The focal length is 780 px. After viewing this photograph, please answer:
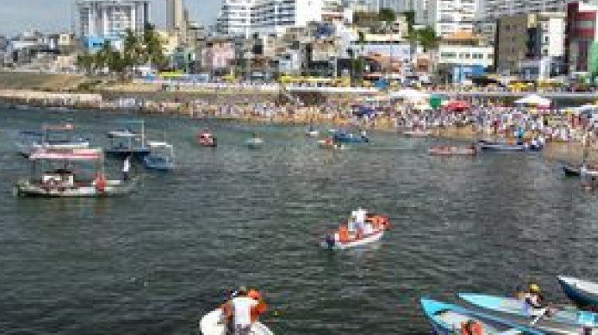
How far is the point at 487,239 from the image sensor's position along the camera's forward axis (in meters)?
35.1

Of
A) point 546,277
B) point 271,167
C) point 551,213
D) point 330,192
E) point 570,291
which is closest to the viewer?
point 570,291

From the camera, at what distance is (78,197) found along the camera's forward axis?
45975 millimetres

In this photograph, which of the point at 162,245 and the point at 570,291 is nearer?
the point at 570,291

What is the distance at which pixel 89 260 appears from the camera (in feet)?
105

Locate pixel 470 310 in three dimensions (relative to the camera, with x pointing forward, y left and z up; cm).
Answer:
(2122, -479, -399)

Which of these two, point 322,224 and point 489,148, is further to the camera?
point 489,148

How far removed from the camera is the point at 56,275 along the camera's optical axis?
96.4ft

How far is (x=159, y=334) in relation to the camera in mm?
22605

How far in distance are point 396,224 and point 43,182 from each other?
68.0ft

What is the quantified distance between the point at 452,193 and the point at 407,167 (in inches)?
509

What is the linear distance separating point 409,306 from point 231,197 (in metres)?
23.9

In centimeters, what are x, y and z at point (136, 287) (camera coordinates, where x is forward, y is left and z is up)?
(2764, 563, -420)

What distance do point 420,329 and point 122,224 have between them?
2086cm

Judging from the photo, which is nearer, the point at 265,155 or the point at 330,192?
the point at 330,192

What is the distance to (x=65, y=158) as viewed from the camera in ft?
164

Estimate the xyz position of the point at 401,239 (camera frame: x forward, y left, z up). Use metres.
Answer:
(35.08, -4.67, -3.31)

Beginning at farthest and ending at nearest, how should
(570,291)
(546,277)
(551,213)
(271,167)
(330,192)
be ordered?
1. (271,167)
2. (330,192)
3. (551,213)
4. (546,277)
5. (570,291)

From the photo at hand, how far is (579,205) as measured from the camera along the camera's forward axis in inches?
1696

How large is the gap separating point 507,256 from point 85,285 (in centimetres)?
1654

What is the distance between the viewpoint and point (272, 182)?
177 feet

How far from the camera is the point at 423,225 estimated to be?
38.2m

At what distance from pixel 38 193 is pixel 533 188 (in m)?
30.0
